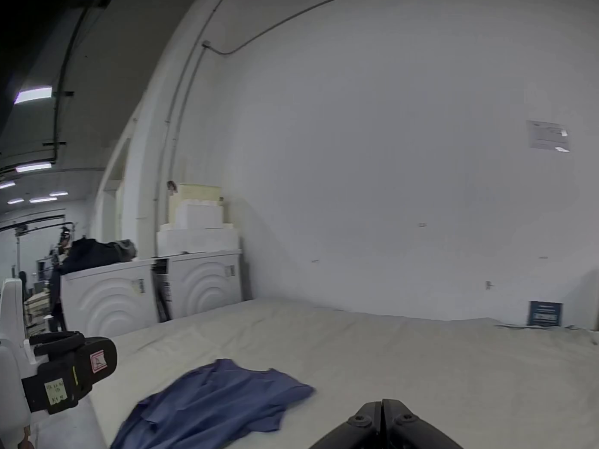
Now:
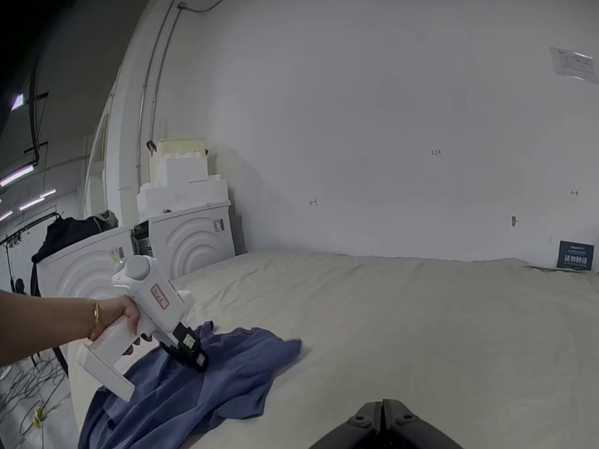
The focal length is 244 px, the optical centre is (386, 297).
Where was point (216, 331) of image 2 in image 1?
[236, 366]
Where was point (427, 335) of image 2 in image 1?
[401, 383]
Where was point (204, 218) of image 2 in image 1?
[217, 263]
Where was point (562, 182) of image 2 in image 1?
[532, 249]
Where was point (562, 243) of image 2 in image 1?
[531, 303]
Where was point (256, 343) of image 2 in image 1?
[271, 380]
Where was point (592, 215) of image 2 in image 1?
[560, 275]
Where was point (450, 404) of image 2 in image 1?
hidden
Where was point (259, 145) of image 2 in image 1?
[271, 201]
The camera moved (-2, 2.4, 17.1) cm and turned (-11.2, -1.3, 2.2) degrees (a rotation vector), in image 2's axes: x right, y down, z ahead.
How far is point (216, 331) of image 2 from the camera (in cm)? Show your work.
Same point in image 1: (236, 366)
Lens distortion: too large to triangulate
Depth by eye ≈ 46.9 cm
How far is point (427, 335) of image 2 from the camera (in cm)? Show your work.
Same point in image 1: (401, 383)
Lens distortion: small
Without the rotation = (401, 383) rotated by (11.2, 1.3, -2.2) degrees = (408, 332)
Parallax in x = 408 - 427 = -19 px
Pixels from centre = 408 - 386 = 22 px
Depth = (focal length × move right - pixels from centre × move ahead) / parallax = (244 × (-2) - 22 × 17.1) / (-19) = (-488 - 376.2) / (-19) = -864.2 / (-19) = 45.5 cm
